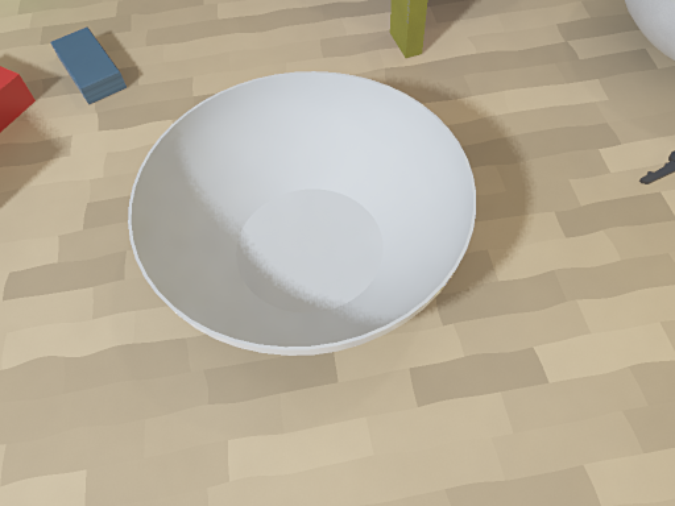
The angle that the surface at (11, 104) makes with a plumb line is 0 deg.
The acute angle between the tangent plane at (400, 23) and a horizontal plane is 90 deg.
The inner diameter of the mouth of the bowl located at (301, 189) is 17.8cm.
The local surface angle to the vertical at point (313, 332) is 50 deg.
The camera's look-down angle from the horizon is 58 deg.
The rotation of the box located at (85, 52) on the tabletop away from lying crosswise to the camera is 56 deg.
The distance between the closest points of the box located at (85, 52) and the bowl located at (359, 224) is 12.2cm.
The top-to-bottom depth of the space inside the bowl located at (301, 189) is 5.6cm.
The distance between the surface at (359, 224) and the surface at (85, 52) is 25.5cm.
